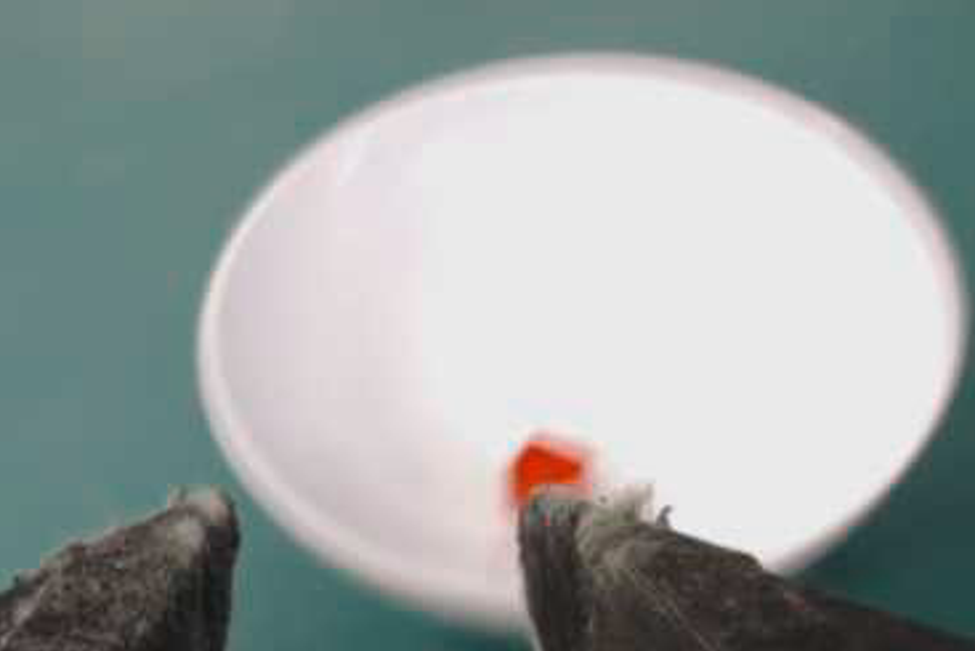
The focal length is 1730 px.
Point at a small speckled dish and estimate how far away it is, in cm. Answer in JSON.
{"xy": [652, 261], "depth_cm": 43.2}
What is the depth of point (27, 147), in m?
0.53
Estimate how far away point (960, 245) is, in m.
0.45
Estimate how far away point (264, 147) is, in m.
0.51
